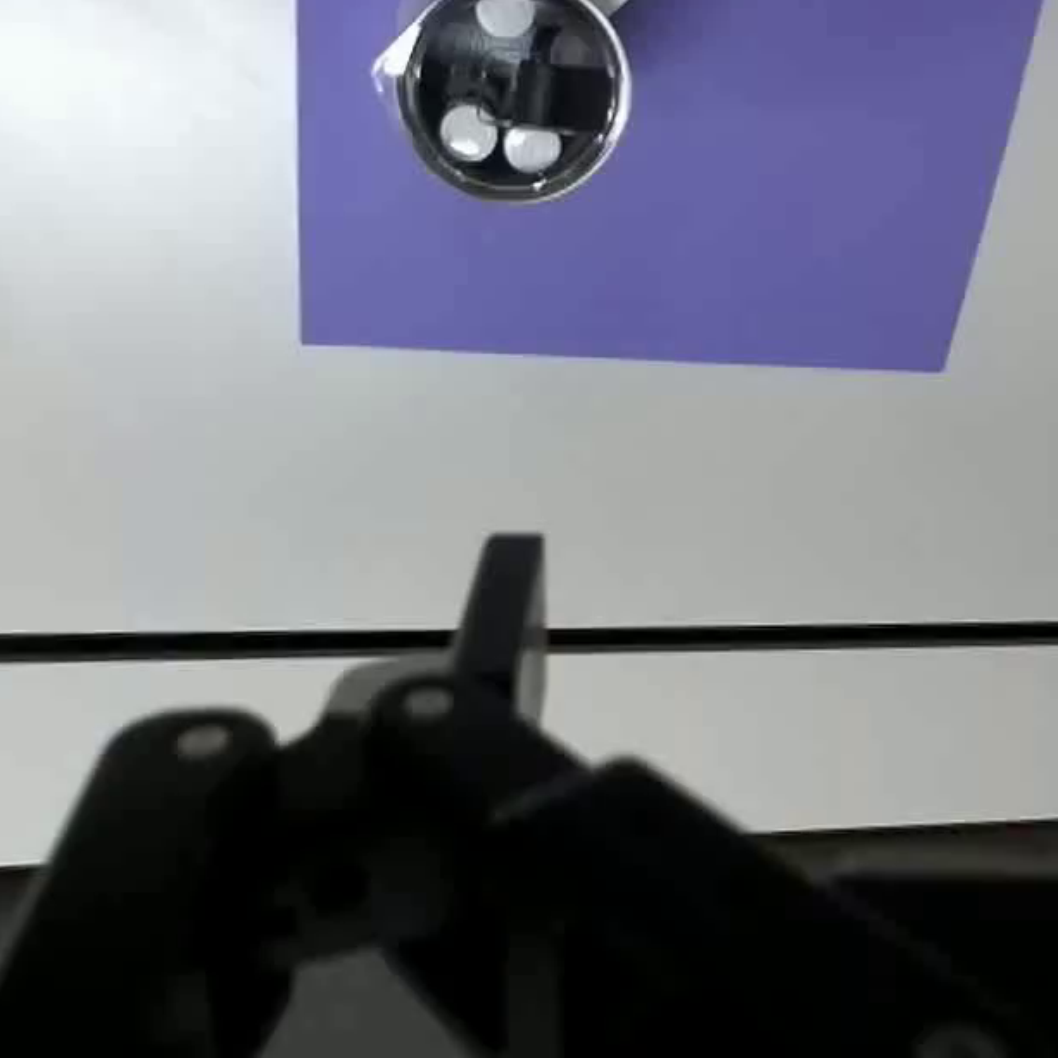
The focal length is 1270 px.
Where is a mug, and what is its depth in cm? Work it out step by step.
Pixel: (504, 68)
Opposite edges: (400, 29), (630, 74)
Size in the image = sqrt((630 - 400)**2 + (74 - 29)**2) = 234 px
True size ~ 8.3 cm
Distance = focal length * true size / size in the image = 1270 * 8.3 / 234 = 45.0 cm
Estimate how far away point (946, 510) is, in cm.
72.0
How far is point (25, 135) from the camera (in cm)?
53.3
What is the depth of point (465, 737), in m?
0.110
